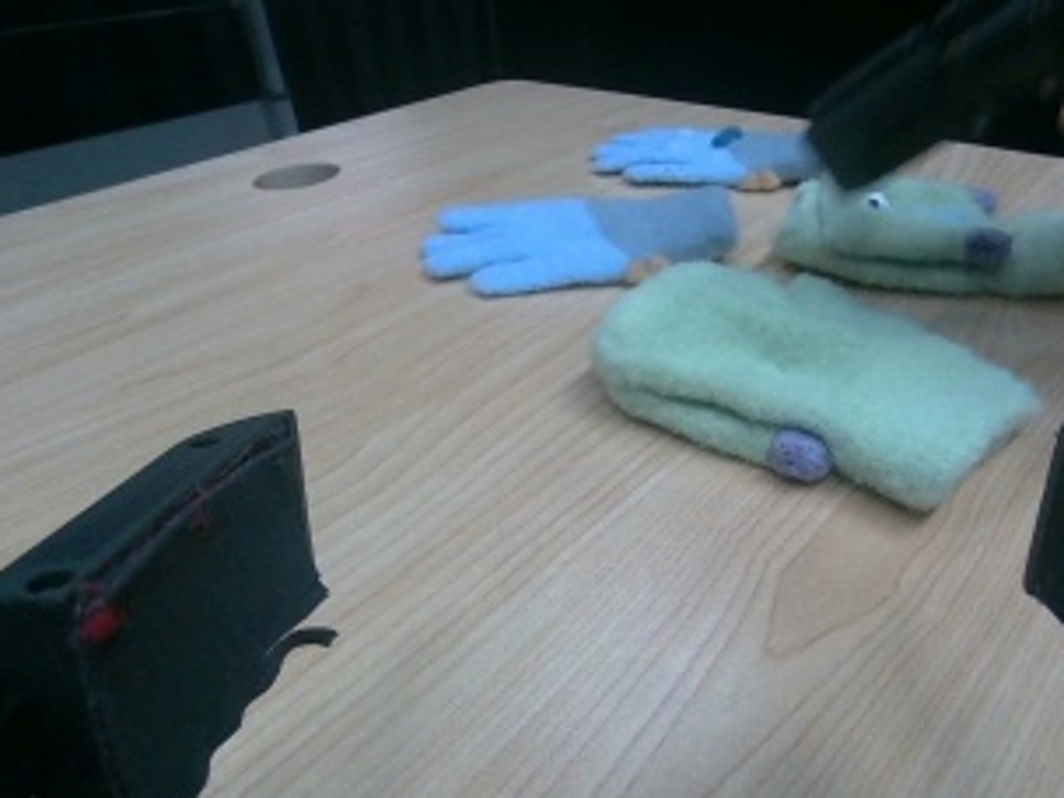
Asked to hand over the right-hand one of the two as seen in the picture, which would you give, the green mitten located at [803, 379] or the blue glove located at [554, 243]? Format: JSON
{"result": "the green mitten"}
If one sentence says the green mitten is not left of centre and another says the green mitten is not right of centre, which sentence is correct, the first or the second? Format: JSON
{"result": "the first"}
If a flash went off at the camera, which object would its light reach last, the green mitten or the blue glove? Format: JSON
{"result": "the blue glove"}
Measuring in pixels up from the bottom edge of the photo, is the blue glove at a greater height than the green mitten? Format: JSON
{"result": "yes"}
